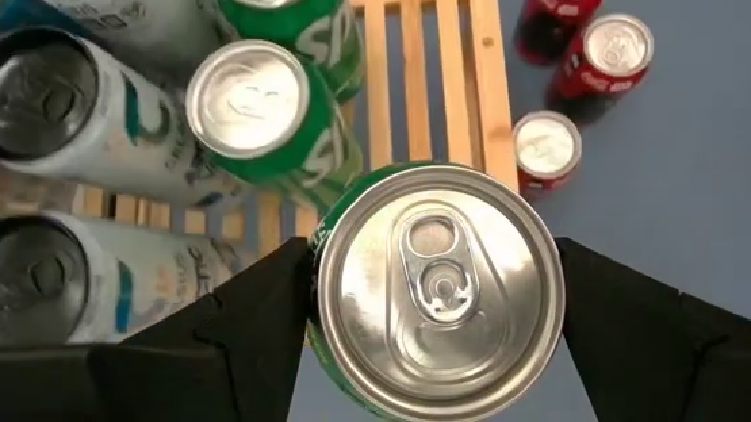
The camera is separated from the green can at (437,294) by 0.091 m.
